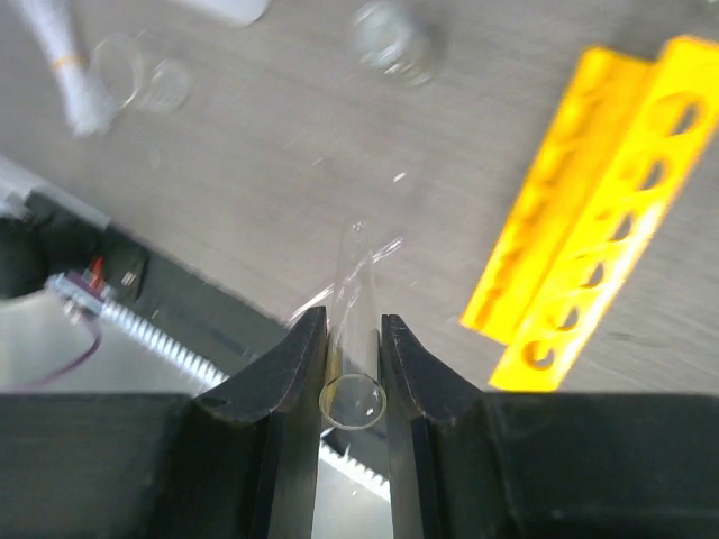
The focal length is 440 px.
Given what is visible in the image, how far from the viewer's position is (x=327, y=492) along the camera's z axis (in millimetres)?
504

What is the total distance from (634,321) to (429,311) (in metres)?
0.165

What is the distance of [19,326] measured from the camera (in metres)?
0.652

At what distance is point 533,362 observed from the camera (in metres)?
0.293

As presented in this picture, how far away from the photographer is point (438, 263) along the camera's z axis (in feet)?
1.287

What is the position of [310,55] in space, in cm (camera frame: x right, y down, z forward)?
(-4.5, -19.1, 39.0)

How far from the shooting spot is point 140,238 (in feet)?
1.704

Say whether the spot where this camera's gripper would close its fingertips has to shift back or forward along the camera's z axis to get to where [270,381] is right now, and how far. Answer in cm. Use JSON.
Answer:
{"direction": "back", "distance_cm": 6.4}

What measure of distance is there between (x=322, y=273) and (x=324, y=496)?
0.883 feet

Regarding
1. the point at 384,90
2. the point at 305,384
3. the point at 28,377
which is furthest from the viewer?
the point at 28,377

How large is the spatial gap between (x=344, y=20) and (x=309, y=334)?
13.46 inches

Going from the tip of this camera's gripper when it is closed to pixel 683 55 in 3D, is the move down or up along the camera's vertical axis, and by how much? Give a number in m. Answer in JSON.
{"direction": "up", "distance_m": 0.128}

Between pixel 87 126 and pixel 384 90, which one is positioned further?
pixel 87 126

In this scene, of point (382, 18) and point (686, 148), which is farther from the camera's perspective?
point (382, 18)

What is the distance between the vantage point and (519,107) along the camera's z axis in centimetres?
33.8

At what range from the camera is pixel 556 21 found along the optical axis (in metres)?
0.316

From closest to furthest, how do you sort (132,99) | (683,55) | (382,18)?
1. (683,55)
2. (382,18)
3. (132,99)

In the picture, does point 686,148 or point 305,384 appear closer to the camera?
point 305,384

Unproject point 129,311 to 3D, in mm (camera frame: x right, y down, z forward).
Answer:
(-293, 54, 554)

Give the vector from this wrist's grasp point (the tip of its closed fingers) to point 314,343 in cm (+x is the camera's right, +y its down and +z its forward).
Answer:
(-0.9, 0.1, -3.7)

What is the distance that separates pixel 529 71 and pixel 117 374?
606 mm

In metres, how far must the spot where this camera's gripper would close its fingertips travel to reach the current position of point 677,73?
0.221

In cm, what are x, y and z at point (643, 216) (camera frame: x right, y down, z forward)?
(16.1, -3.0, 24.9)

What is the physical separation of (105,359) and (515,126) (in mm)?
586

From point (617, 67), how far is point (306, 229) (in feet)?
0.935

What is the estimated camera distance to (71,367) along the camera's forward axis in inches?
24.70

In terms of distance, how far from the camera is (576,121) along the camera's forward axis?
31.7 cm
